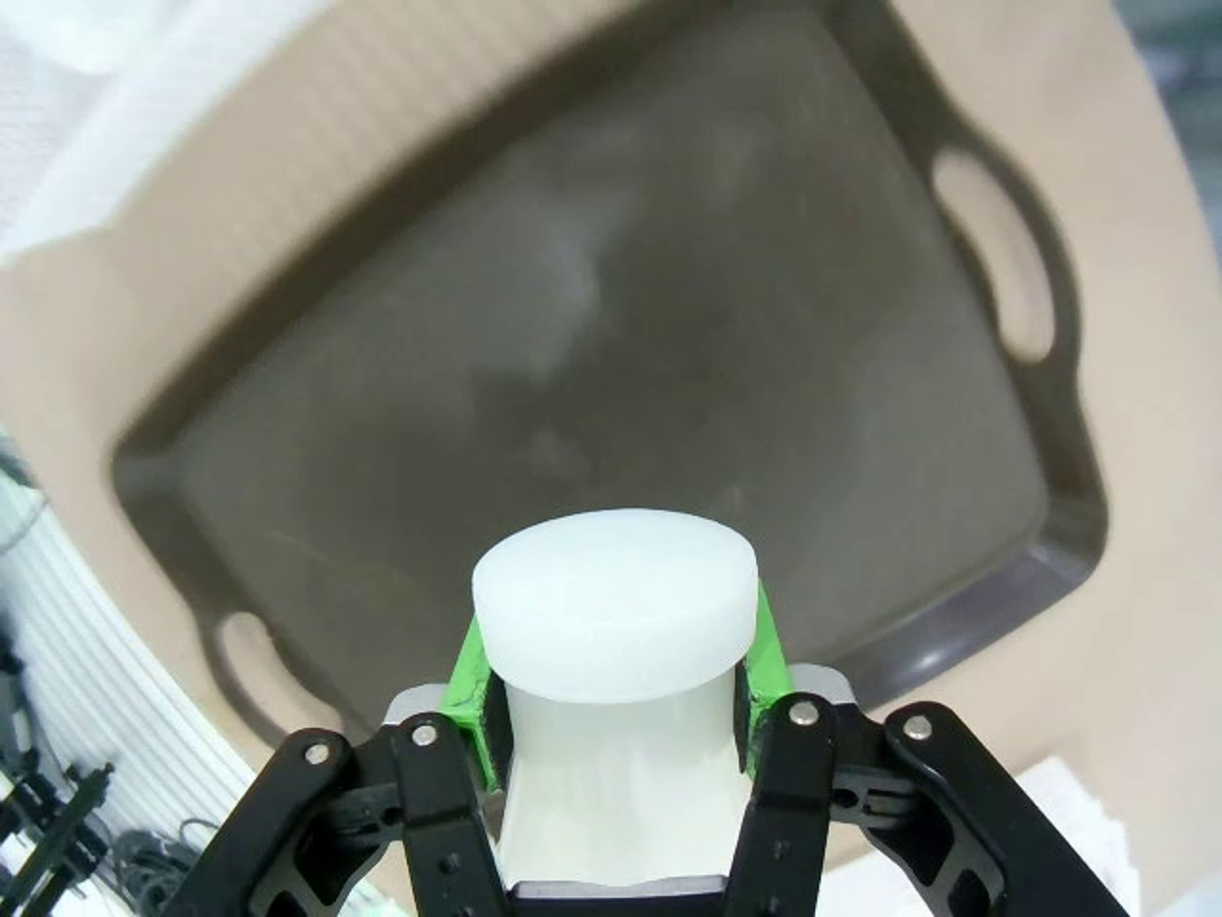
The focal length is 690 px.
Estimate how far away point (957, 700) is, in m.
0.314
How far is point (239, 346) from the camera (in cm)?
27.1
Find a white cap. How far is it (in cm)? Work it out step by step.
Pixel: (613, 606)
Opposite edges: (476, 606), (755, 606)
Apparent size = 755 - 476 = 279 px
Physical size ≈ 4.8 cm
Distance from the camera = focal length · physical size / apparent size = 690 · 4.8 / 279 = 11.9 cm
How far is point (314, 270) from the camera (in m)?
0.258
